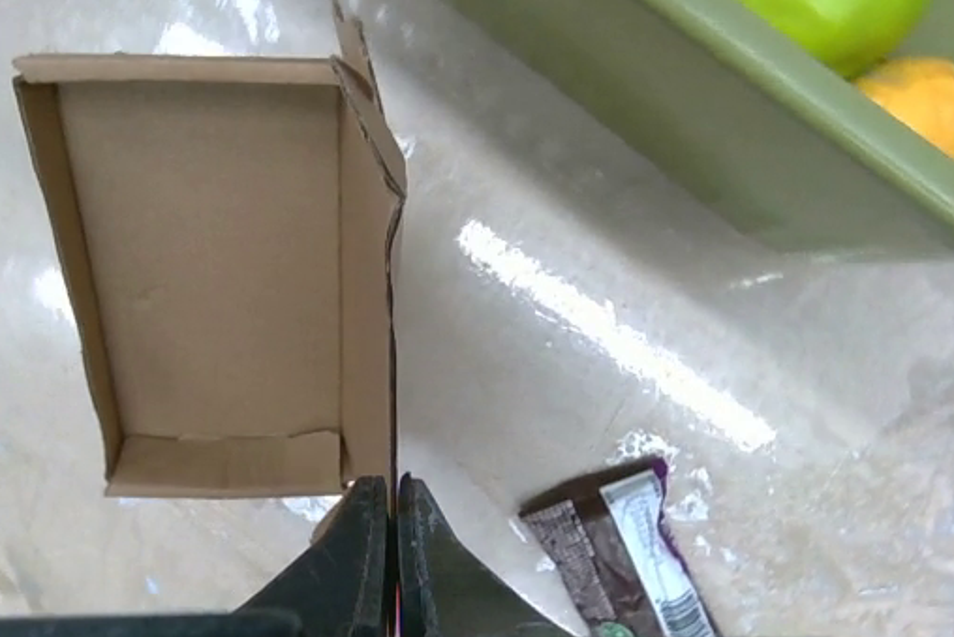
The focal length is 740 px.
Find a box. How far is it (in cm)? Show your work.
Pixel: (224, 194)
Endpoints: (198, 59), (269, 495)
Size in the image = √((269 − 198)² + (495 − 59)²) = 442 px
Actual size ≈ 13.2 cm
Distance = focal length × actual size ÷ size in the image = 740 × 13.2 ÷ 442 = 22.1 cm
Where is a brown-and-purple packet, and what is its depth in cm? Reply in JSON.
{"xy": [600, 525], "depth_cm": 29.1}
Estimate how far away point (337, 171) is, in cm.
21.3
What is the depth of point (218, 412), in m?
0.253
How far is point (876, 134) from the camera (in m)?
0.132
